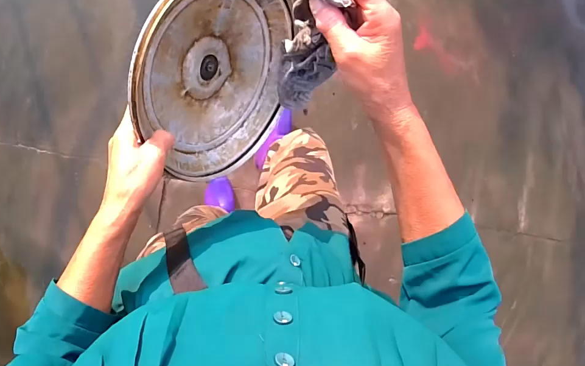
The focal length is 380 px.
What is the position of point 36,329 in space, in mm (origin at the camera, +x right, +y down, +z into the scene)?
(-239, 150, 282)

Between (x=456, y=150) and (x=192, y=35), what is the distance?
1.256 metres

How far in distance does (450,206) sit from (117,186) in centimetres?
29.8

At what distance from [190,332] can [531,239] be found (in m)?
1.735

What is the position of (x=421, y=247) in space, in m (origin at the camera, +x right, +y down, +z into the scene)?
(0.121, 0.058, 0.327)

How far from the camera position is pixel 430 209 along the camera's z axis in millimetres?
309

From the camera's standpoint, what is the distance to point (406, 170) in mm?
304

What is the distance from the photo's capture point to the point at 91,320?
306 millimetres

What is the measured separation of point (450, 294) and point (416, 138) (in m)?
0.142

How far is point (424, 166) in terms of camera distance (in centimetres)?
29.8

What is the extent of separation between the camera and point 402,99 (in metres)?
0.283

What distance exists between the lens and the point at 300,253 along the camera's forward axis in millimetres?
387

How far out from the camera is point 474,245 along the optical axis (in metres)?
0.302

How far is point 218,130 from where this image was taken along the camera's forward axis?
1.559 ft

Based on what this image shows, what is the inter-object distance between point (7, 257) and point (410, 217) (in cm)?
140.5

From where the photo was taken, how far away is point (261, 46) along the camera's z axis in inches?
18.52

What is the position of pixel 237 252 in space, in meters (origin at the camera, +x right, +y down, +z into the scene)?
(-0.054, 0.070, 0.372)
